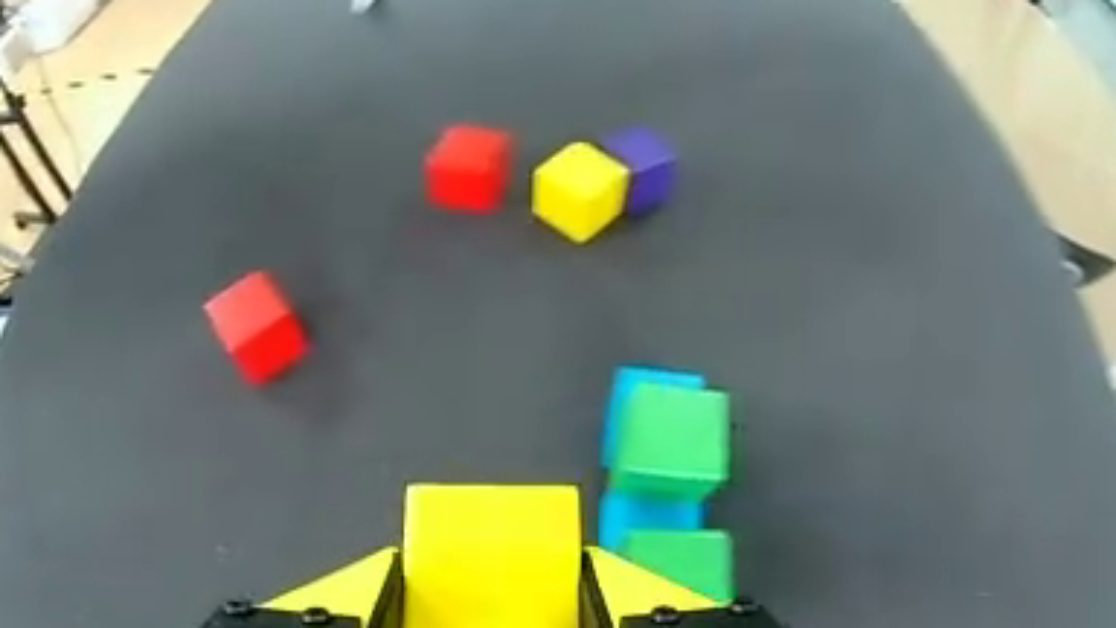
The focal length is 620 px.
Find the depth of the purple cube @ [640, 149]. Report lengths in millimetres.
It's roughly 287 millimetres from the lens.
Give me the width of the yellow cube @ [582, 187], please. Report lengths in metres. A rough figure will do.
It's about 0.04 metres across.
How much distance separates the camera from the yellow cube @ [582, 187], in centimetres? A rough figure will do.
It's roughly 27 centimetres from the lens.
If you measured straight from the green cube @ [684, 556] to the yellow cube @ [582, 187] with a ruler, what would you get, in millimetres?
Close to 174 millimetres.
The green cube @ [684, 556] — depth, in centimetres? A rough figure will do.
16 centimetres or so.
